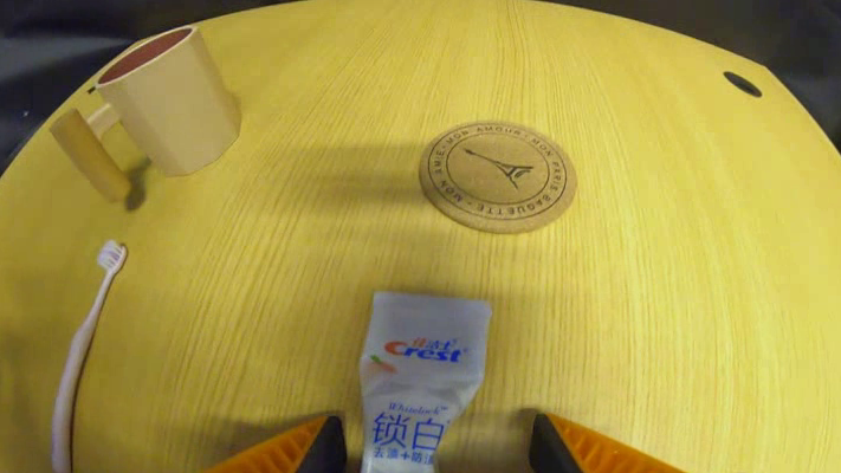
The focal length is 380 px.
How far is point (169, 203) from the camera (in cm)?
21.2
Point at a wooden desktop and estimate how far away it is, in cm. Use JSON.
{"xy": [691, 303], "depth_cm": 17.2}
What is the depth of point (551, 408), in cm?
15.1
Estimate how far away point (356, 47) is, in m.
0.301
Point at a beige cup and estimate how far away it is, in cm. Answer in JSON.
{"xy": [170, 99], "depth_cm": 16.7}
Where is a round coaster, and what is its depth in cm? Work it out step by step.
Pixel: (498, 176)
Opposite edges: (425, 159), (572, 196)
Span in pixels = sqrt((572 - 425)^2 + (196 - 159)^2) = 152 px
True span: about 9.0 cm
Depth = focal length * true span / span in pixels = 380 * 9.0 / 152 = 22.5 cm
